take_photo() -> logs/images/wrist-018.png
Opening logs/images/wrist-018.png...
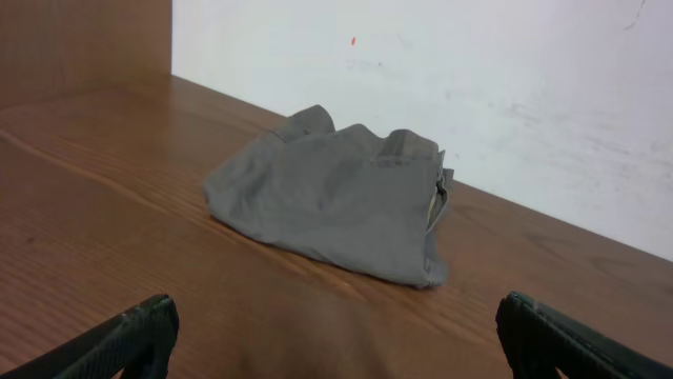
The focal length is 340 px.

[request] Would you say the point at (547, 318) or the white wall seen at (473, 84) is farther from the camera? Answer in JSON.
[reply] {"result": "white wall seen at (473, 84)"}
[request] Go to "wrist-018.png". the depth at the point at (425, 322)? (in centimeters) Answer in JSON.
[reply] {"result_cm": 32.0}
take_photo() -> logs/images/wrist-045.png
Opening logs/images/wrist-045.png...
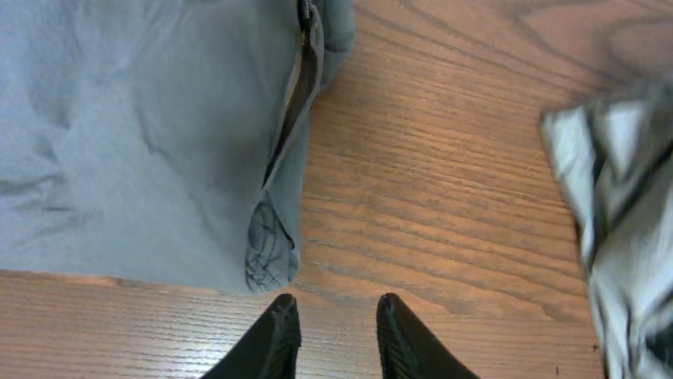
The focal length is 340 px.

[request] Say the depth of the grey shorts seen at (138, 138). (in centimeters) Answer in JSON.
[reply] {"result_cm": 15.9}
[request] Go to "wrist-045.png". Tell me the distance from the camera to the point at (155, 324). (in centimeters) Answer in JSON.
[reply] {"result_cm": 20.9}
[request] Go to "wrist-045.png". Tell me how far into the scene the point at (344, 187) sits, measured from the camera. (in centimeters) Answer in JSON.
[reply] {"result_cm": 24.2}
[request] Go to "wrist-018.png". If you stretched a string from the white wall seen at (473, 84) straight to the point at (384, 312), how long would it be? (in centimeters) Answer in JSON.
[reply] {"result_cm": 39.3}
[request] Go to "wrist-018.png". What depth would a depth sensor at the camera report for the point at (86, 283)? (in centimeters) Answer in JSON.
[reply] {"result_cm": 26.7}
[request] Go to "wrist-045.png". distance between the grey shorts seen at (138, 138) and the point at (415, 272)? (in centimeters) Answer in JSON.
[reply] {"result_cm": 19.1}
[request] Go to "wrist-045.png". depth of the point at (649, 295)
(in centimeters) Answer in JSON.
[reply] {"result_cm": 23.9}
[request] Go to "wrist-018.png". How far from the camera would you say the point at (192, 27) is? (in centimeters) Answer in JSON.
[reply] {"result_cm": 63.7}
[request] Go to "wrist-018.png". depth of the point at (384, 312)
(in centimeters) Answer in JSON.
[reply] {"result_cm": 31.8}
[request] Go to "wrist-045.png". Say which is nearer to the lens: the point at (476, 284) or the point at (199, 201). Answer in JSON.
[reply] {"result": "point at (199, 201)"}
